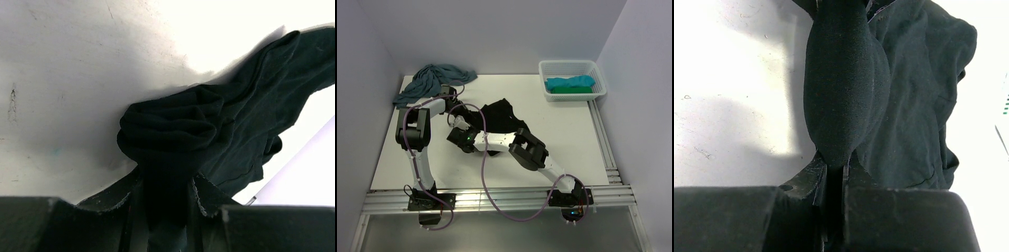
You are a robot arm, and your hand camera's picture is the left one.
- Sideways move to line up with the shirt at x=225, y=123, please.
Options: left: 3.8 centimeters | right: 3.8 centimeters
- right: 3.8 centimeters
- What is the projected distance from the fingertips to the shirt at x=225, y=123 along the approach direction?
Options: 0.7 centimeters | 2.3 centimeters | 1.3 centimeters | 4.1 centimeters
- 2.3 centimeters
